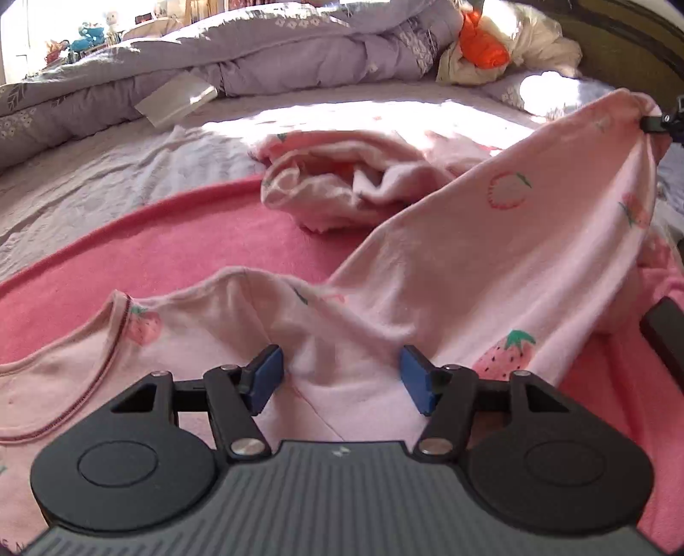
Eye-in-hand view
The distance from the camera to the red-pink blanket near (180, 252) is 226 mm.
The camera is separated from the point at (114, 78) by 457 mm.
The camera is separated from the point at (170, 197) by 266 mm.
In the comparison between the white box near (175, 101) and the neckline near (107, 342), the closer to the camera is the neckline.
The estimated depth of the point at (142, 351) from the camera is 153 mm.
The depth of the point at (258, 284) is 163 mm.
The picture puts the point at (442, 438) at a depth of 63 mm.
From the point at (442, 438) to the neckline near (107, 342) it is 185 mm.
